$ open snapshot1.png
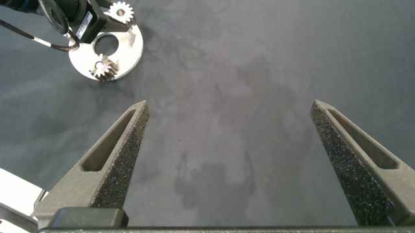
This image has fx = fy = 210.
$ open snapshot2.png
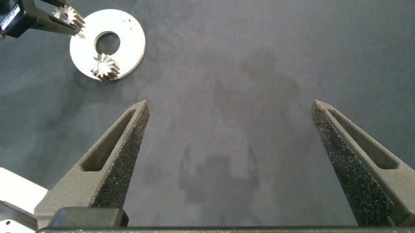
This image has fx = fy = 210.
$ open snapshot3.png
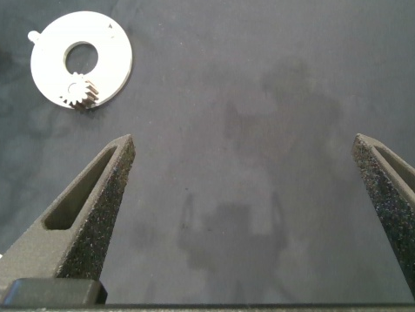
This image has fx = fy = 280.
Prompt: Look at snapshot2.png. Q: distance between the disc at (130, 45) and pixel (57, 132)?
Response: 8.0 inches

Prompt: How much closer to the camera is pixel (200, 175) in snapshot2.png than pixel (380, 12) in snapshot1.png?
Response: 2.3 inches

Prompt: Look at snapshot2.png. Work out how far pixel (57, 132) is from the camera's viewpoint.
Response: 14.5 inches

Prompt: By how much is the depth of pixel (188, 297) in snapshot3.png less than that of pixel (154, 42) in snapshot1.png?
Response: 2.4 inches

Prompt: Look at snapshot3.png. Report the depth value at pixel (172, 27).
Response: 15.3 inches

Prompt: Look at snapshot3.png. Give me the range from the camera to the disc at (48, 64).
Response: 15.2 inches

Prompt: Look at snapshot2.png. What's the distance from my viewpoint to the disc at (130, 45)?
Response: 15.0 inches

